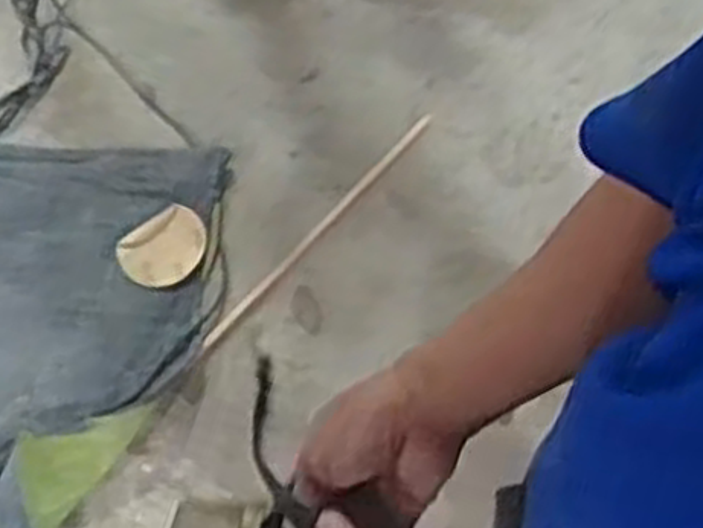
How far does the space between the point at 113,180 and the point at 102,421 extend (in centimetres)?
35.9

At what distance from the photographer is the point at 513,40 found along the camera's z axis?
1.717m

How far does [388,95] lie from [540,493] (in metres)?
1.290

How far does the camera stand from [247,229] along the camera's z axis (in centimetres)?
161.9

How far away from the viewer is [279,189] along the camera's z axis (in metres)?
1.649

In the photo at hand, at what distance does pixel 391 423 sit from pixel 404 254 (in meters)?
0.964

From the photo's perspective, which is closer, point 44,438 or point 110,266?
point 44,438

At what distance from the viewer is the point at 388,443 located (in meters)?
0.657

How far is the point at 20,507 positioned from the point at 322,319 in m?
0.452

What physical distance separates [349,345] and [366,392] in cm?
94.7

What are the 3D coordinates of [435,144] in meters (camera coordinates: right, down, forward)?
(0.117, -0.167, 1.625)

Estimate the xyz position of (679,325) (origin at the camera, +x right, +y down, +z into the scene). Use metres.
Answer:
(0.095, 0.018, 0.333)

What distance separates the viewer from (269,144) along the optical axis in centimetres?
166.6

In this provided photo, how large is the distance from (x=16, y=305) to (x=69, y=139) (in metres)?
0.255

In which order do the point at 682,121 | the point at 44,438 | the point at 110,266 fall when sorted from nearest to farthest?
the point at 682,121 → the point at 44,438 → the point at 110,266

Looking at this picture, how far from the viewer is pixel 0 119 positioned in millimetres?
1694

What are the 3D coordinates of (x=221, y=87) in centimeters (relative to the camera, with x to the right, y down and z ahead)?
(-18.6, -25.3, 168.6)

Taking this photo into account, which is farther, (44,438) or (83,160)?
(83,160)

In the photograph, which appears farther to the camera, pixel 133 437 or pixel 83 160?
pixel 83 160

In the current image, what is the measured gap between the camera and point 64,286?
5.288 ft

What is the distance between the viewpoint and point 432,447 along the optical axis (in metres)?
0.654

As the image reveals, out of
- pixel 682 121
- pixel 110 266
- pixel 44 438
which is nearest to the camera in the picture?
pixel 682 121

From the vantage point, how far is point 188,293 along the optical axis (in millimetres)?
1571
